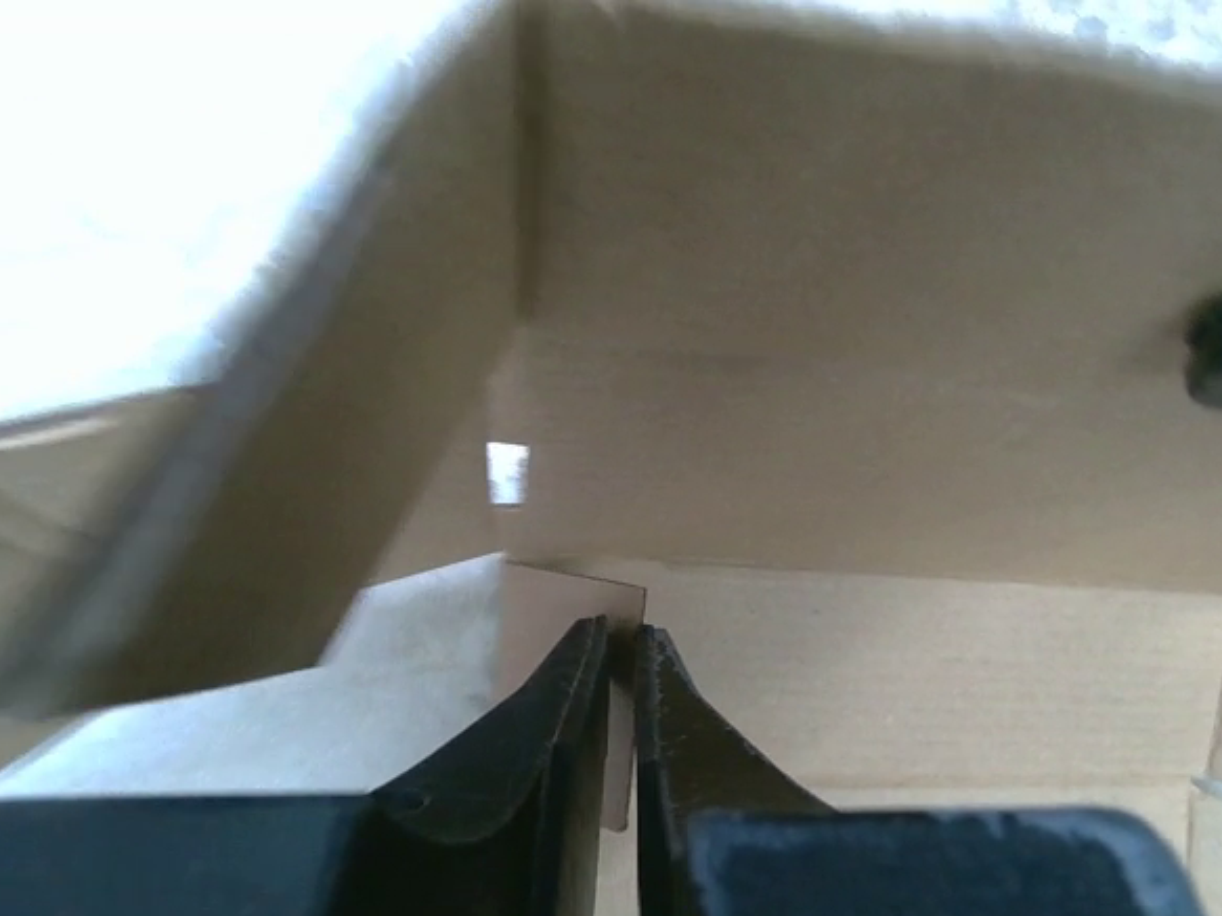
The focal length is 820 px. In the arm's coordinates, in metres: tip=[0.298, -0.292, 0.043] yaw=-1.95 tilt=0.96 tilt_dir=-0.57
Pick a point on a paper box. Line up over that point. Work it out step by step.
Paper box: pixel (818, 288)
Spot straight below the gripper: (603, 639)
Offset right in the picture ≈ -0.003 m
Offset up in the picture ≈ 0.035 m
Picture right, in the arm's axes = (cos(yaw), sin(yaw)) = (cos(-1.95), sin(-1.95)) = (-0.370, -0.929)
Picture up, in the arm's axes = (-sin(yaw), cos(yaw)) = (0.929, -0.370)
Move = offset right × picture right + offset up × picture up = -0.003 × (-0.370, -0.929) + 0.035 × (0.929, -0.370) = (0.034, -0.010) m
Goal = tip + move = (0.298, -0.292) + (0.034, -0.010) = (0.332, -0.302) m
Length of the move = √(0.034² + (-0.010)²) = 0.035 m
Lined up before moving (within 0.02 m)? 0.035 ≥ 0.02, so no
